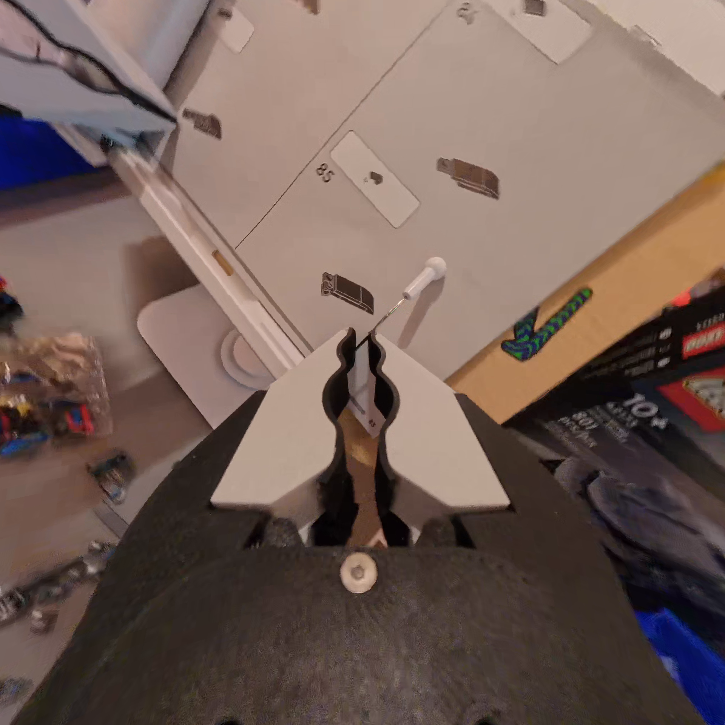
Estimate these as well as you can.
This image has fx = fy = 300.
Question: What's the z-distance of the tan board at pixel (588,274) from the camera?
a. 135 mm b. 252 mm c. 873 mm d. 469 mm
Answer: a. 135 mm

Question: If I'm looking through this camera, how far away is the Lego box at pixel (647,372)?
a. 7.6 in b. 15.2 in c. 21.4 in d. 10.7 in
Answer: a. 7.6 in

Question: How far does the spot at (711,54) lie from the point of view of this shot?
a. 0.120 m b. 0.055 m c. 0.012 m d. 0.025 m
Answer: a. 0.120 m

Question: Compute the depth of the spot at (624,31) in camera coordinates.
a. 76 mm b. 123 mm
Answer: b. 123 mm

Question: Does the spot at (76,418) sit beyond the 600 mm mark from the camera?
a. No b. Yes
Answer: a. No

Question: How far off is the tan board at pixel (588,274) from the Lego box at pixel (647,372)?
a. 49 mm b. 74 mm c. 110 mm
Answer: c. 110 mm

